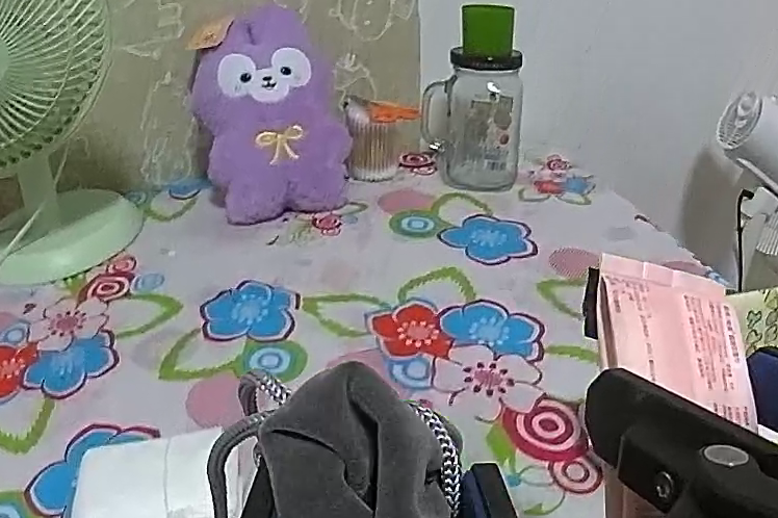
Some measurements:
Q1. Scanning this photo from bottom to top, which of the cotton swab jar or the green lid do you reach last?
A1. the green lid

Q2. Which direction, right or left, would the purple plush toy need to go to end up on the other side of the green lid as seen by the camera?
A2. right

